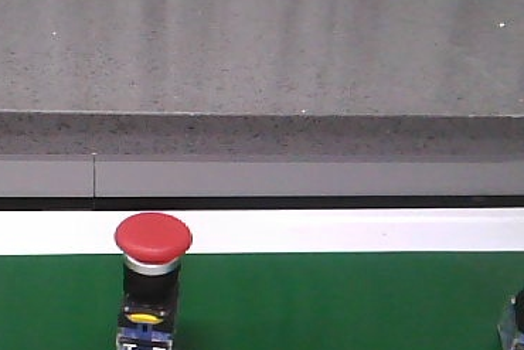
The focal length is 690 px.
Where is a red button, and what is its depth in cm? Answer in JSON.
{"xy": [152, 237], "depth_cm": 34.1}
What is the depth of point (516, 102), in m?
0.613
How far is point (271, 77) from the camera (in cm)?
63.8
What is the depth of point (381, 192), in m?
0.641
